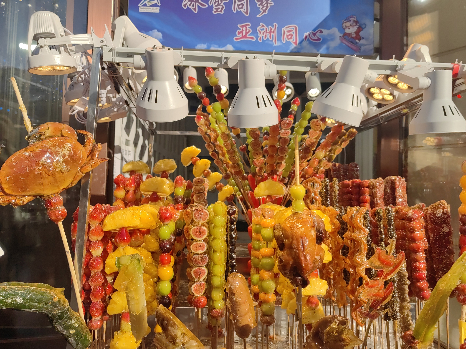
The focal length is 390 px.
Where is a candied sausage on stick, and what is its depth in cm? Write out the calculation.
Pixel: (241, 305)
Edges: (235, 272), (246, 337)
Apparent size = √((246 − 235)² + (337 − 272)²) = 66 px
Real size ≈ 10.0 cm
Distance = focal length × real size ÷ apparent size = 390 × 10.0 ÷ 66 = 59.1 cm
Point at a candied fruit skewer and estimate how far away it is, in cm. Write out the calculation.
Pixel: (216, 262)
Edges: (213, 329), (218, 201)
Apparent size = √((218 − 213)² + (329 − 201)²) = 128 px
Real size ≈ 23.4 cm
Distance = focal length × real size ÷ apparent size = 390 × 23.4 ÷ 128 = 71.3 cm
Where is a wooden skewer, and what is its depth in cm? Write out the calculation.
Pixel: (72, 269)
Edges: (59, 222), (83, 320)
Apparent size = √((83 − 59)² + (320 − 222)²) = 101 px
Real size ≈ 16.0 cm
Distance = focal length × real size ÷ apparent size = 390 × 16.0 ÷ 101 = 61.8 cm
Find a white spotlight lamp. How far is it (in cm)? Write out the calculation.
Pixel: (161, 89)
Edges: (158, 46), (163, 121)
Apparent size = √((163 − 158)² + (121 − 46)²) = 75 px
Real size ≈ 13.0 cm
Distance = focal length × real size ÷ apparent size = 390 × 13.0 ÷ 75 = 67.6 cm
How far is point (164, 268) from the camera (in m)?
0.69
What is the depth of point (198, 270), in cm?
70.2
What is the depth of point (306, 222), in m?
0.62
